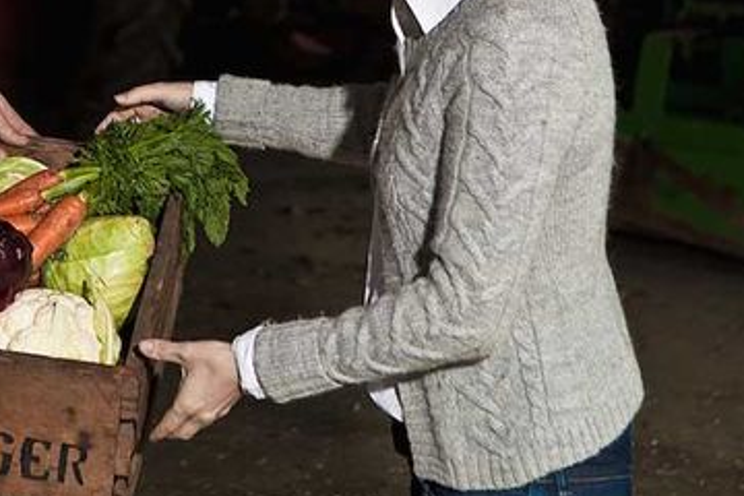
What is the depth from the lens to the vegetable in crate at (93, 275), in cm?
285.5
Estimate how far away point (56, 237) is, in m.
2.89
